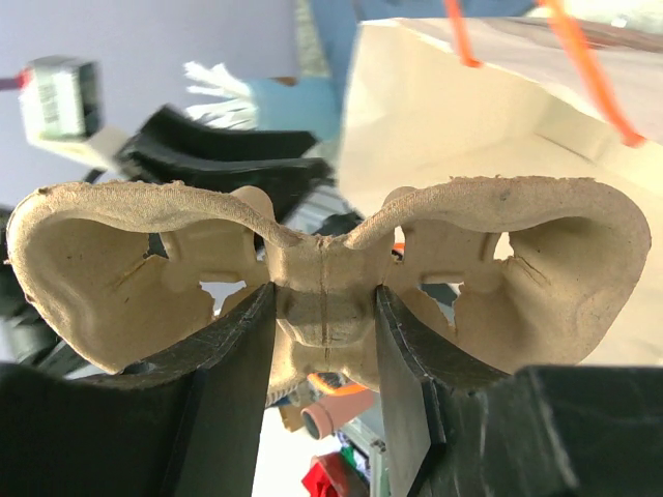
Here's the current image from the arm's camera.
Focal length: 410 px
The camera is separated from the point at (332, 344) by 5.9 inches.
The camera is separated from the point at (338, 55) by 24.6 inches.
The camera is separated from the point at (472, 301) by 6.4 inches.
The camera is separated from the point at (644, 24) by 13.3 inches.
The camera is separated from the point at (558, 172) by 16.5 inches.
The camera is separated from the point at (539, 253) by 5.8 inches.
